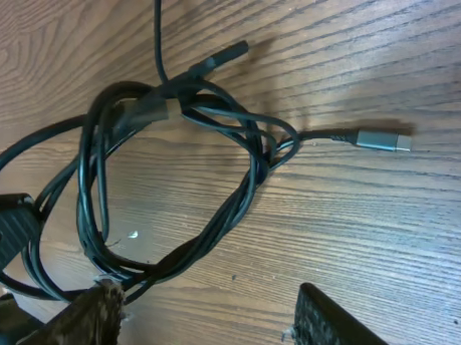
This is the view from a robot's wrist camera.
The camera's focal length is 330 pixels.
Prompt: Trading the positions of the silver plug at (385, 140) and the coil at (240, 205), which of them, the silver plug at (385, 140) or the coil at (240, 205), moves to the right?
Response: the coil

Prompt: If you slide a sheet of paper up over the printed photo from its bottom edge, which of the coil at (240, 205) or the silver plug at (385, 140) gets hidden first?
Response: the coil

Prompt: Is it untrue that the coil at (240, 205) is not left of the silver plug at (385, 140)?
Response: yes

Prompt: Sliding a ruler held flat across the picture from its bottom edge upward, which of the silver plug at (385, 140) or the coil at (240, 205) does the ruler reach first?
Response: the coil

